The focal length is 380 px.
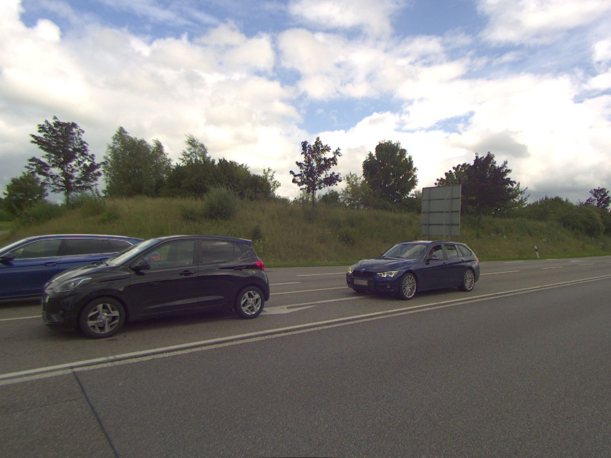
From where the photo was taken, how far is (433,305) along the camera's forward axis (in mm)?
8125

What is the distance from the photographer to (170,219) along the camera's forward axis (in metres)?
25.3

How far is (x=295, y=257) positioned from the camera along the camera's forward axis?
78.9 feet

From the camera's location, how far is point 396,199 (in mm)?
43377

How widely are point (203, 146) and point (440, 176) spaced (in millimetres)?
32030

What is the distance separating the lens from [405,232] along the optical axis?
32104 millimetres

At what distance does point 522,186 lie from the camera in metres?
53.0

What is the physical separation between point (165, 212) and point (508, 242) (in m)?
32.2

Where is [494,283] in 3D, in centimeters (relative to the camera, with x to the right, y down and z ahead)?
(609, 170, 1214)

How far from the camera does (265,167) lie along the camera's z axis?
36.5 meters

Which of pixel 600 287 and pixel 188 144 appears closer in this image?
pixel 600 287

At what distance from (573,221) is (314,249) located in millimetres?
48202

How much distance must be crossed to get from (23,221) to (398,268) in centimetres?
3007

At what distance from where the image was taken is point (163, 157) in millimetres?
42575

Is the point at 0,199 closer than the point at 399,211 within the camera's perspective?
No

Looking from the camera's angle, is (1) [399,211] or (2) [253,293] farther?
(1) [399,211]

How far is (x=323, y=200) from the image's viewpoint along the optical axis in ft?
128

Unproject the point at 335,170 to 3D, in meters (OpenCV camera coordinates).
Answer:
(2.37, -4.35, 29.28)

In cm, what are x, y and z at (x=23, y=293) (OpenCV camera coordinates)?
(-573, 126, 761)

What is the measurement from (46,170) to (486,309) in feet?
122

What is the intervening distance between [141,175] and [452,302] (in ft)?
128

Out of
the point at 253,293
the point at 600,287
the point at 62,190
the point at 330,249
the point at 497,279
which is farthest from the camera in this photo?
the point at 62,190

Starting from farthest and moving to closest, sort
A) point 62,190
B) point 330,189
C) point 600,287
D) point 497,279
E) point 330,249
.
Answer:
point 330,189, point 62,190, point 330,249, point 497,279, point 600,287
